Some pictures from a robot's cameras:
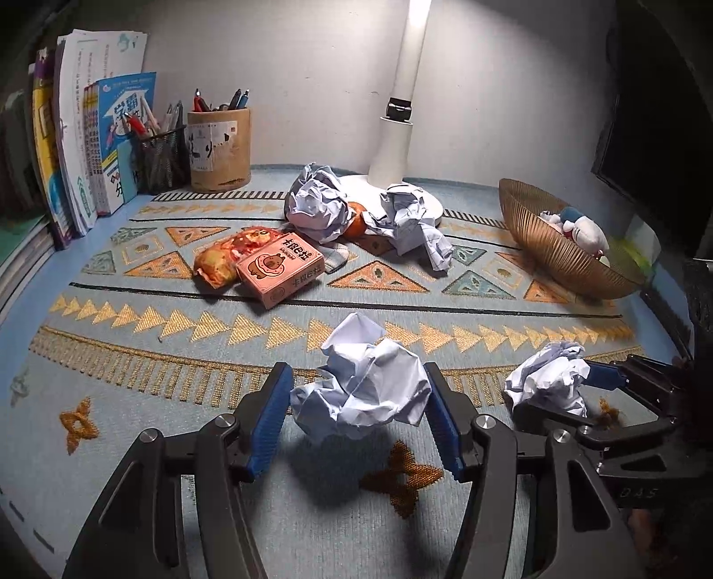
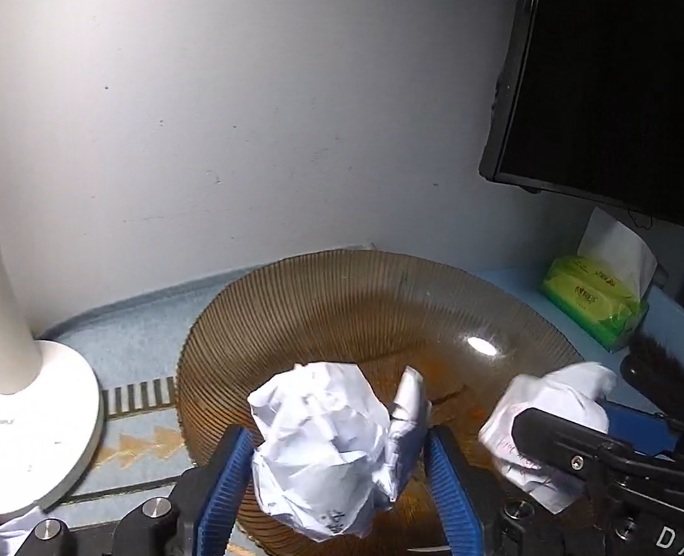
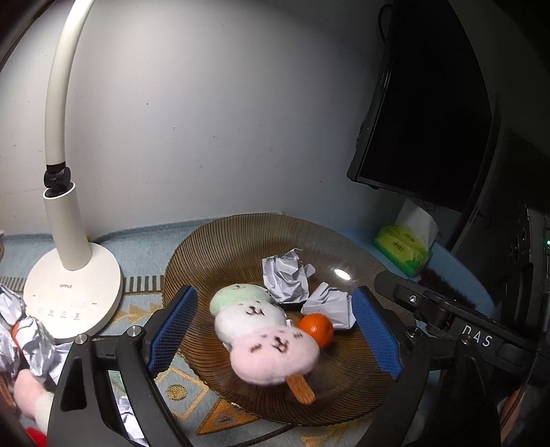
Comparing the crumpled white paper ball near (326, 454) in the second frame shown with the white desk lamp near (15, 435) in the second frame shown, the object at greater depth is the white desk lamp.
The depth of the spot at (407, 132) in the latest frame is 24.9 centimetres.
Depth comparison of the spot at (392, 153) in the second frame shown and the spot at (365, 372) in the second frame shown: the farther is the spot at (392, 153) in the second frame shown.
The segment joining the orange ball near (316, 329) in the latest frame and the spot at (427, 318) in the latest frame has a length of 10.8 centimetres.
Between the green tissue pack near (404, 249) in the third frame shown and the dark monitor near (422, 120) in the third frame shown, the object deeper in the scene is the green tissue pack.
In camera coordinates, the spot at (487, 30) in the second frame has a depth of 31.4 centimetres.
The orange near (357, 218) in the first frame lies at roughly 25.6 centimetres from the camera.
